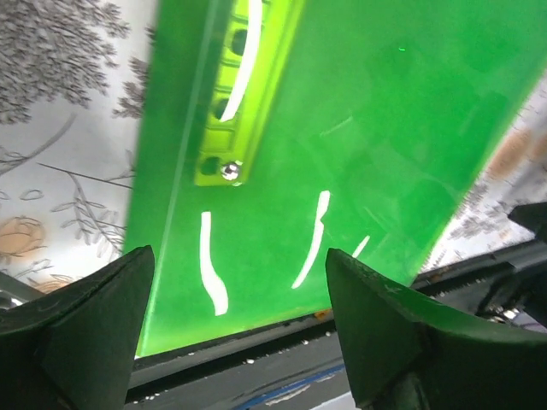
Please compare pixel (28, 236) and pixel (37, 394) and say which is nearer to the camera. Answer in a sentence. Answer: Comparing pixel (28, 236) with pixel (37, 394), the nearer to the camera is pixel (37, 394).
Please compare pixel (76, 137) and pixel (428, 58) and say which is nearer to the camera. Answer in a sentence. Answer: Comparing pixel (76, 137) with pixel (428, 58), the nearer to the camera is pixel (76, 137).
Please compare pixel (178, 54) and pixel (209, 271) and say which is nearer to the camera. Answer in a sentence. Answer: Comparing pixel (178, 54) with pixel (209, 271), the nearer to the camera is pixel (178, 54).
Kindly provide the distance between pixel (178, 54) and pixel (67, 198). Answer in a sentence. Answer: The direct distance between pixel (178, 54) and pixel (67, 198) works out to 7.0 centimetres.
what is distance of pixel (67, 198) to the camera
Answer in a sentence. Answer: The distance between the lens and pixel (67, 198) is 13.8 centimetres.
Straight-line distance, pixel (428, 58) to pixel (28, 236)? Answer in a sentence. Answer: Pixel (28, 236) lies at a distance from pixel (428, 58) of about 20.3 centimetres.
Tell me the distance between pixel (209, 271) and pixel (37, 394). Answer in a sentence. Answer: distance from pixel (209, 271) to pixel (37, 394) is roughly 13.6 centimetres
